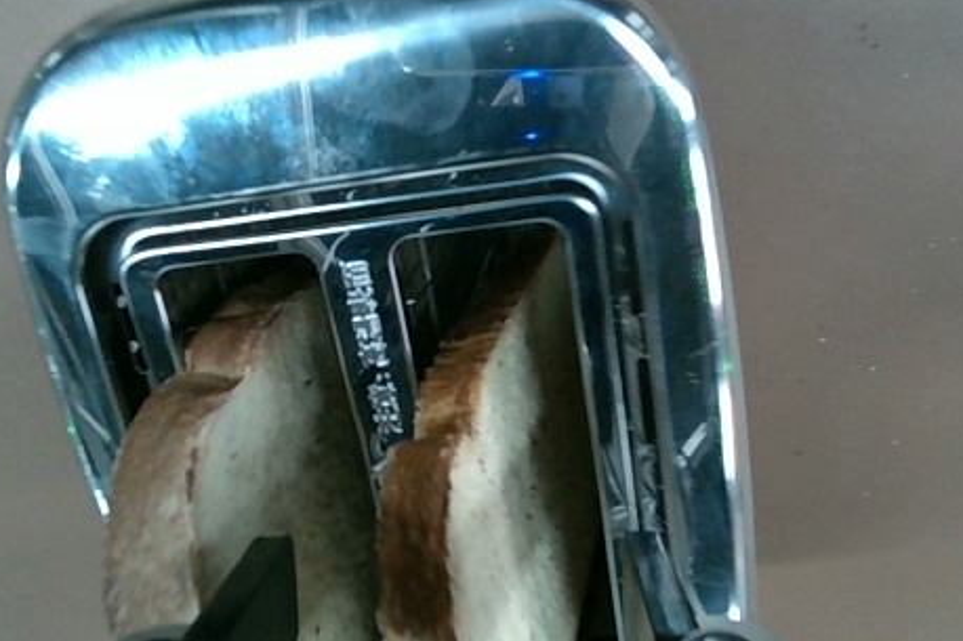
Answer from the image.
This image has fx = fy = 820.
Query: left or right for the bread slice near (240, 452)
Result: The bread slice near (240, 452)? left.
Query: Gripper-frame vertical error to the bread slice near (240, 452), in centimeters?
Result: Move 2.4 cm up.
Query: What's the distance to the bread slice near (240, 452) from the camera position, in centimeters?
Result: It's about 16.4 cm away.
